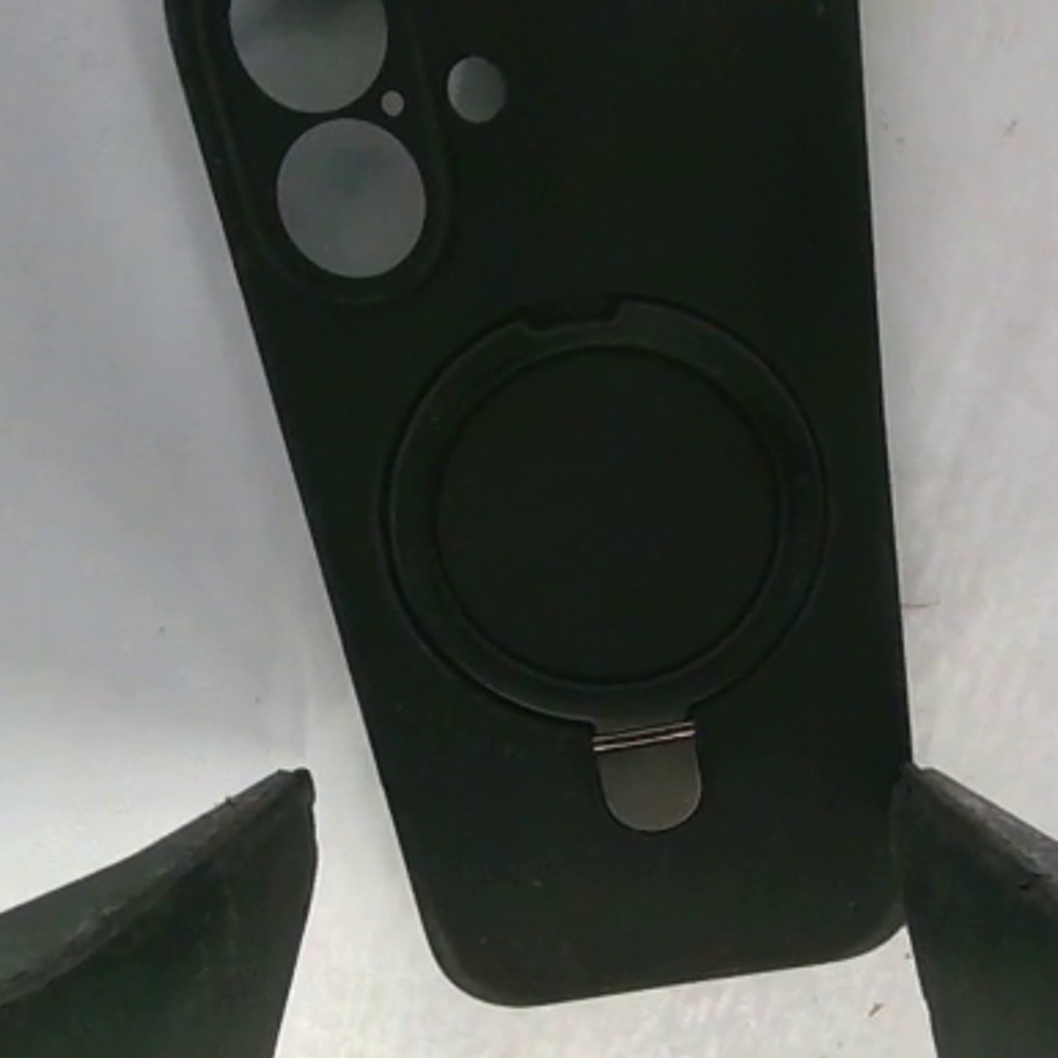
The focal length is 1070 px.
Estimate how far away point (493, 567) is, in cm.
14.1
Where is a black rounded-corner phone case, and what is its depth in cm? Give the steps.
Position in the image: (581, 399)
Opposite edges: (305, 505), (887, 464)
Size in the image = √((887 - 305)² + (505 - 464)²) = 583 px
Real size ≈ 7.5 cm
Depth = focal length · real size / size in the image = 1070 · 7.5 / 583 = 13.8 cm
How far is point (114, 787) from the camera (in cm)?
16.1
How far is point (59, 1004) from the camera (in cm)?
8.1
